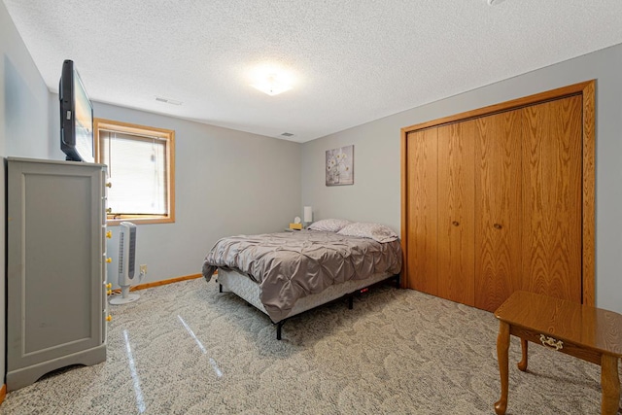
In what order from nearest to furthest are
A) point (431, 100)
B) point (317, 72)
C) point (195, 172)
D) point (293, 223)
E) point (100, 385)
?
point (100, 385), point (317, 72), point (431, 100), point (195, 172), point (293, 223)

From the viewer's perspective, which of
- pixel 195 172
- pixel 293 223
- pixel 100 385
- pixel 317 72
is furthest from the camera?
pixel 293 223

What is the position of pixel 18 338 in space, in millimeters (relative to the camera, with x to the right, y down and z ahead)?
(-1759, 790, 1521)

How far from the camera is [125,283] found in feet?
9.52

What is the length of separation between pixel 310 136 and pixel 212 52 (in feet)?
8.89

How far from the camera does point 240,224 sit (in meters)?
4.28

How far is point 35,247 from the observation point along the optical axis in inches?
62.1

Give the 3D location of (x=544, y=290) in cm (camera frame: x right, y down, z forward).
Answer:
(216, 76, 233)

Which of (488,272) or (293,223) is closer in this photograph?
(488,272)

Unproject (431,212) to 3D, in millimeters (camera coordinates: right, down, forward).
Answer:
(1482, 60, 3119)

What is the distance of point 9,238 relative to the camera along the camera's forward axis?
1.51m

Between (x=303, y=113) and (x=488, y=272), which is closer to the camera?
(x=488, y=272)

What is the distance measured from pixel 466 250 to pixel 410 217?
2.46 ft

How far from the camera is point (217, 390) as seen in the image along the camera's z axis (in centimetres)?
155

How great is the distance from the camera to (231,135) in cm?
416

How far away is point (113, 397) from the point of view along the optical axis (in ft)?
4.91

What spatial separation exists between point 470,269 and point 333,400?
2.15 metres

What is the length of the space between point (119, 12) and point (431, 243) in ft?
11.7

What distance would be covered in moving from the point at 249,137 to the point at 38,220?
10.3 feet

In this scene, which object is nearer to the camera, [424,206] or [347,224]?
[424,206]

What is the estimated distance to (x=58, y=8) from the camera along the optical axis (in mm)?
1589

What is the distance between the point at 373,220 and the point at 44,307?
343 centimetres

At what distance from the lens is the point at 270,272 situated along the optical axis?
2102 millimetres
